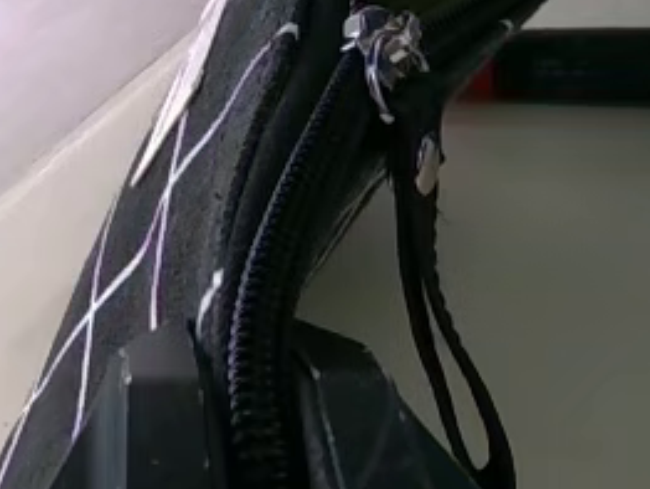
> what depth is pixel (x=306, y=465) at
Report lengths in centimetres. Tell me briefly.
Along the camera's viewing axis, pixel (x=306, y=465) is 7 centimetres out.
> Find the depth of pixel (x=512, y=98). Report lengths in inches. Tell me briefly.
Along the camera's viewing axis, pixel (x=512, y=98) is 10 inches out.
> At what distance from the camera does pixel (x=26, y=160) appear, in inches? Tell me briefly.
From the viewpoint of this photo, pixel (x=26, y=160) is 11 inches away.
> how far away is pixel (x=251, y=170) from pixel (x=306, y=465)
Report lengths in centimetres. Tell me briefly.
The distance separating pixel (x=306, y=465) and pixel (x=251, y=170) is roughly 3 centimetres.
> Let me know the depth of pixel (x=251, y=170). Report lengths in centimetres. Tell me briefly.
From the viewpoint of this photo, pixel (x=251, y=170) is 9 centimetres away.
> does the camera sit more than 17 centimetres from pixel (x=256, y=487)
No
